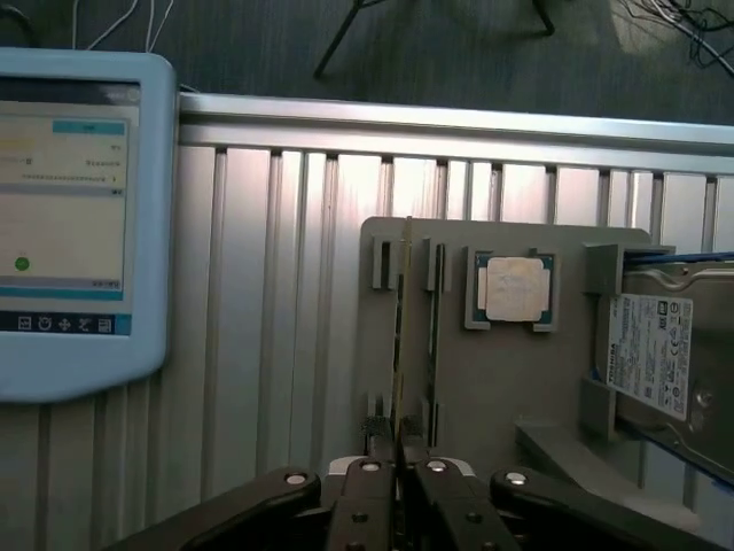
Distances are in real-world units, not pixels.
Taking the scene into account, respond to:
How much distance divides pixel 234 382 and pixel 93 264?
122mm

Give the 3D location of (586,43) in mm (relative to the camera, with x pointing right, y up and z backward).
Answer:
(574, 618, -1161)

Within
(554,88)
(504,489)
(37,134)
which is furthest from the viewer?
(554,88)

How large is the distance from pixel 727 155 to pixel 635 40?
42.76 inches

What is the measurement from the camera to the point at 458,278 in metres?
0.316

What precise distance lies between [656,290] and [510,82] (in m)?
1.056

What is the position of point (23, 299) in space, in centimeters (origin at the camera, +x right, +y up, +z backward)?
(-22.2, -1.2, -29.0)

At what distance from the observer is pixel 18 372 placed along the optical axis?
284mm

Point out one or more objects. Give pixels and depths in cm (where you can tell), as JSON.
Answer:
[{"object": "ram", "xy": [400, 343]}, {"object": "hard drive", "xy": [654, 357], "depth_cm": 25.0}]

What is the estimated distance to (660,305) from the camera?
0.248 meters

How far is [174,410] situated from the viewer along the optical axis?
32.4 cm

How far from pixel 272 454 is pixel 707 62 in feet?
4.803

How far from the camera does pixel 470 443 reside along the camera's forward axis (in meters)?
0.320

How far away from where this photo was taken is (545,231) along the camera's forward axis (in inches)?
12.62

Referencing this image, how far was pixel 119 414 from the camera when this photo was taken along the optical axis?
325 millimetres

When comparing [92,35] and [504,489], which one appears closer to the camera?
[504,489]

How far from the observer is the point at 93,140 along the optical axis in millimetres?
291

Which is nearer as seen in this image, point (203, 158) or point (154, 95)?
point (154, 95)
